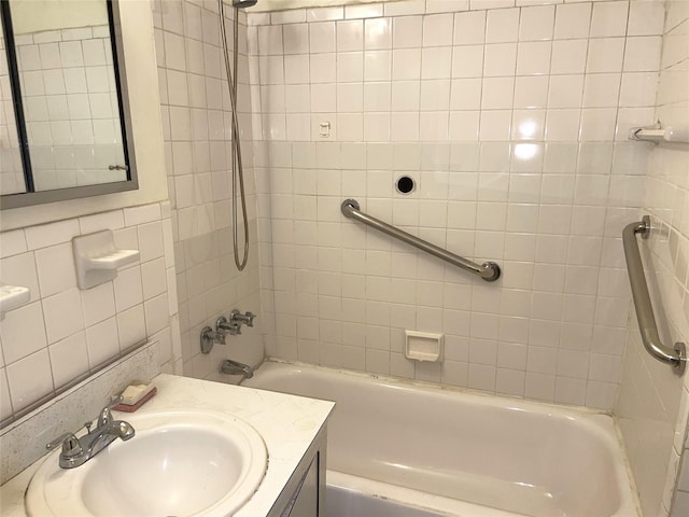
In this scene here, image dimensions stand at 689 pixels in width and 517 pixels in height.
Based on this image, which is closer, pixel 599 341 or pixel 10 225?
pixel 10 225

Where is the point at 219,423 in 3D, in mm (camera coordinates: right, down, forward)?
(-262, 346, 1030)

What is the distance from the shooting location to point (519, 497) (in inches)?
70.1

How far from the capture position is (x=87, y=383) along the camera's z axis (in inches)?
41.1

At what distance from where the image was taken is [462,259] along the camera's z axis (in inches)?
70.9

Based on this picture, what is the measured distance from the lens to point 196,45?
1.54 metres

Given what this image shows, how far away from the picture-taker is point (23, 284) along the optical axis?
904 millimetres

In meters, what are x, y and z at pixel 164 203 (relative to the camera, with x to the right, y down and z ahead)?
(-0.47, -0.15, 1.30)

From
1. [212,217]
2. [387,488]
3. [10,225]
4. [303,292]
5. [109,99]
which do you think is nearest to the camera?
[10,225]

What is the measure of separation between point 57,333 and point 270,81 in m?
1.28

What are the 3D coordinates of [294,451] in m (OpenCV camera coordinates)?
(-0.10, 0.37, 0.95)

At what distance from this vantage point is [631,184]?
1619 millimetres

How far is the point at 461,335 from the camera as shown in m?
1.92

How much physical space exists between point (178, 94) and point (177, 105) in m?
0.03

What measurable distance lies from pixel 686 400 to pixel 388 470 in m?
1.16

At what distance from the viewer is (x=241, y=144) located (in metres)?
1.88

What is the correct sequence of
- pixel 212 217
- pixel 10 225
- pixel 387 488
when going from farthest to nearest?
1. pixel 212 217
2. pixel 387 488
3. pixel 10 225

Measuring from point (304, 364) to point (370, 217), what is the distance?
28.8 inches

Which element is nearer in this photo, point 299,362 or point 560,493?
point 560,493

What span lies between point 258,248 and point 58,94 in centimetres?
115

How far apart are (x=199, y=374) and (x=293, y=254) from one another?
61 centimetres

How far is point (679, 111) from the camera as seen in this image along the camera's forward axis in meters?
1.30

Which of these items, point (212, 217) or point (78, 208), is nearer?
point (78, 208)
